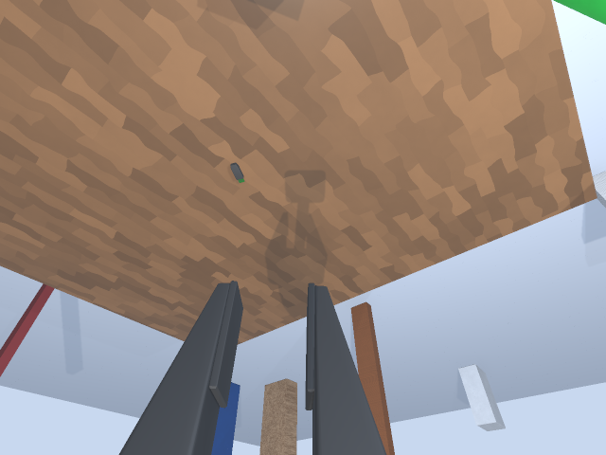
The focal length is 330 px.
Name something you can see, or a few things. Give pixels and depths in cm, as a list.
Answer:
- plug (237, 172): 44.9 cm

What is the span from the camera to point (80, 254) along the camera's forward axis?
58.6 centimetres

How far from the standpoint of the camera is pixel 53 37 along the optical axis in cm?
33.5

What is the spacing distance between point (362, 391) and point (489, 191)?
1.579ft

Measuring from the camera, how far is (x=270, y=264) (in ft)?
1.995

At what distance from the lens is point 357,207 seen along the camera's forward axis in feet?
1.654

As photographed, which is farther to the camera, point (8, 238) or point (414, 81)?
point (8, 238)

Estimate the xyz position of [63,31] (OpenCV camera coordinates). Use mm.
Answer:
(-240, -197, 332)

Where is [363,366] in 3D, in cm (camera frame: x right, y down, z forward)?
(35.1, 81.0, 192.4)

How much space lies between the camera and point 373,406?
5.769 ft

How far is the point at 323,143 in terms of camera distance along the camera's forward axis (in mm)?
424

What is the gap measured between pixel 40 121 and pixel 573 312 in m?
2.955

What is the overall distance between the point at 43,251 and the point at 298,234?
452mm

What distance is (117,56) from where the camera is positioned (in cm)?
34.8

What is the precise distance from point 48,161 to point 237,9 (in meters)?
0.329

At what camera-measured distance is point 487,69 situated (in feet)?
1.176

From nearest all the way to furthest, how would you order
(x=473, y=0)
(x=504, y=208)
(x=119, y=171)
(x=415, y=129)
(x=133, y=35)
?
(x=473, y=0)
(x=133, y=35)
(x=415, y=129)
(x=119, y=171)
(x=504, y=208)
